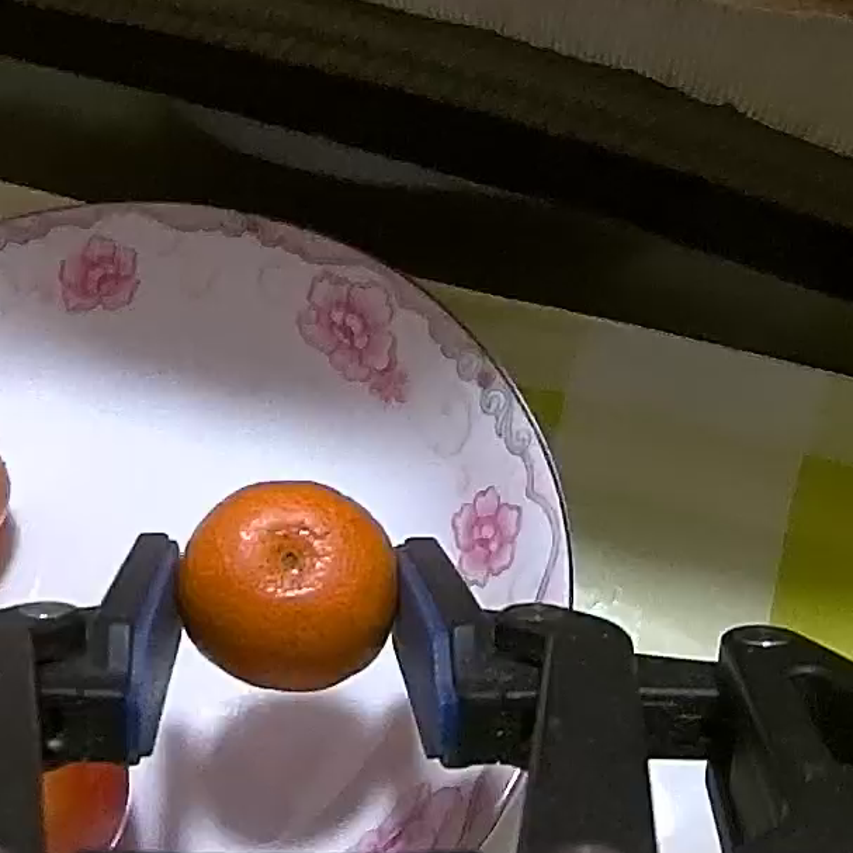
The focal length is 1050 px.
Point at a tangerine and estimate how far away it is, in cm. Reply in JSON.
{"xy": [288, 585], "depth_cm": 13.2}
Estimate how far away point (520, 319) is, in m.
0.24
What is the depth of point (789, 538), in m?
0.21
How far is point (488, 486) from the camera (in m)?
0.20
